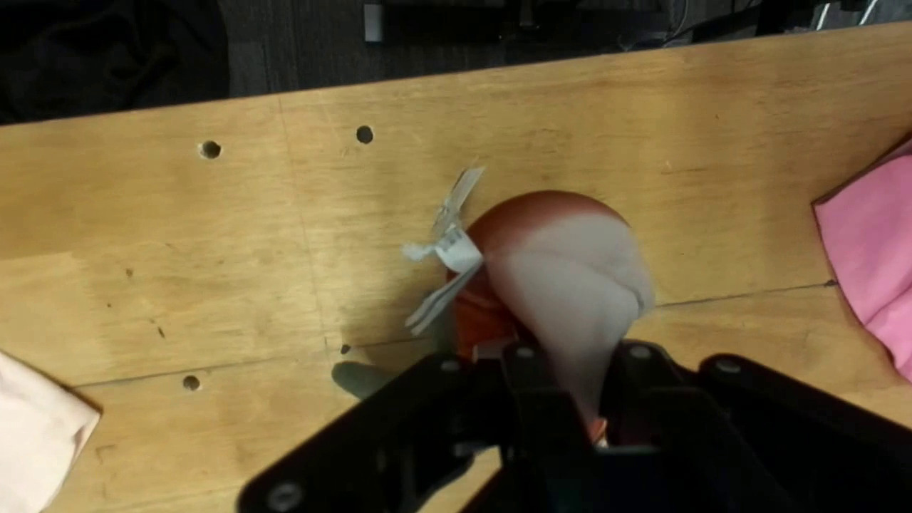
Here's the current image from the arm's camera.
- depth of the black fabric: 1.035 meters.
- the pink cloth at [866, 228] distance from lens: 0.305 meters.
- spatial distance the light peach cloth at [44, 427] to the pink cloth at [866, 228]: 0.482 meters.
